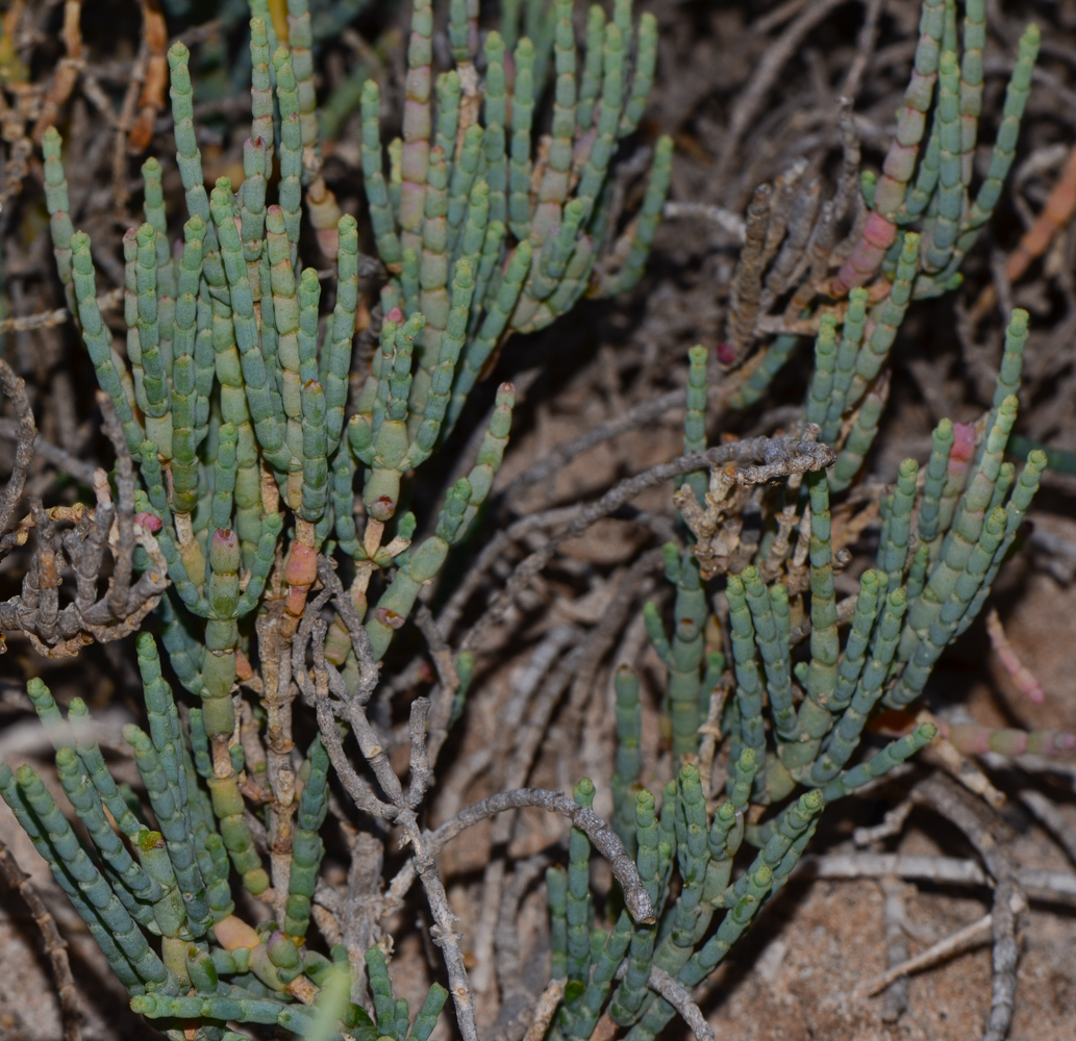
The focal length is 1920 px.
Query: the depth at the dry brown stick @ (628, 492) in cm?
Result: 33.3 cm
